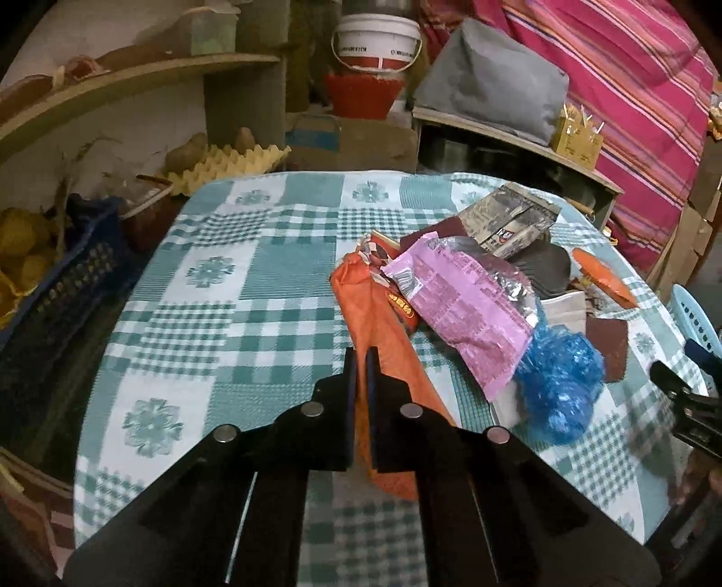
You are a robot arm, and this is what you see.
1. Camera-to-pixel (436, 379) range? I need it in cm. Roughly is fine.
18 centimetres
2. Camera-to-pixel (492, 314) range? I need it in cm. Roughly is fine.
15 centimetres
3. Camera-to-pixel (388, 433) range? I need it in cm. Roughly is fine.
7 centimetres
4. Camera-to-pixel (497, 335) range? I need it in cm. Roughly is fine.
15 centimetres
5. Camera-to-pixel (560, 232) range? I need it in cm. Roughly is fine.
36 centimetres
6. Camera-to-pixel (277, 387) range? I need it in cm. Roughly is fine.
16 centimetres
